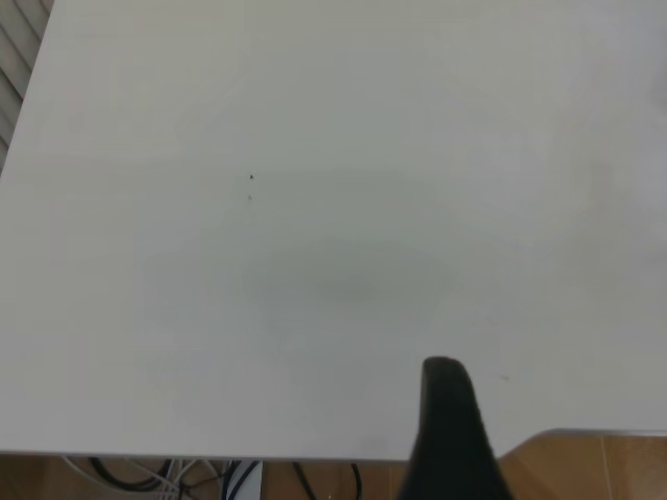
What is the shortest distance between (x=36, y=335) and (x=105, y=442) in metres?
0.104

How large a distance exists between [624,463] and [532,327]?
98.3cm

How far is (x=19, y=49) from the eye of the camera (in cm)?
62.5

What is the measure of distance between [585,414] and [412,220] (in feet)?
0.648

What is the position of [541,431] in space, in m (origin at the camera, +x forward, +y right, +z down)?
(0.455, 0.142, 0.123)

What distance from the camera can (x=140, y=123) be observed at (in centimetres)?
58.4

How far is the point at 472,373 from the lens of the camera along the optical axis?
47.5 centimetres

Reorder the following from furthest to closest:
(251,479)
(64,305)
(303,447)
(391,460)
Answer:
(251,479)
(64,305)
(303,447)
(391,460)

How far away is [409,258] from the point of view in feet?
1.697

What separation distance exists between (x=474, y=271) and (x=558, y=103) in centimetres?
18.8

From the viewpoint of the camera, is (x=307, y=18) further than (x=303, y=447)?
Yes

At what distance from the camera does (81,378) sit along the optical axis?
0.482 meters

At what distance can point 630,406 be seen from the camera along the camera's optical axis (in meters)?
0.462

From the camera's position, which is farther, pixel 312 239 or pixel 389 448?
pixel 312 239

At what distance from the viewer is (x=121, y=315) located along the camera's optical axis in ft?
1.651

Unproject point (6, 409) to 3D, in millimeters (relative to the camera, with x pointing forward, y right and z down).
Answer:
(474, -245, 112)

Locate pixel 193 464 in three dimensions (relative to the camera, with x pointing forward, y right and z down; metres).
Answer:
(1.348, -0.309, 0.434)

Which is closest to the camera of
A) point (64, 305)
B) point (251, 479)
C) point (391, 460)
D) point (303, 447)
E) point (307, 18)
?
point (391, 460)

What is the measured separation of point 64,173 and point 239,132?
0.156 meters

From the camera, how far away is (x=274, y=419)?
0.465 m

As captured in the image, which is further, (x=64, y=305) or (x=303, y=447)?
(x=64, y=305)

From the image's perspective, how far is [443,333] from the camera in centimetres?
48.9

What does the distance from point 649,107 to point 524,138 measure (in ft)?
0.386
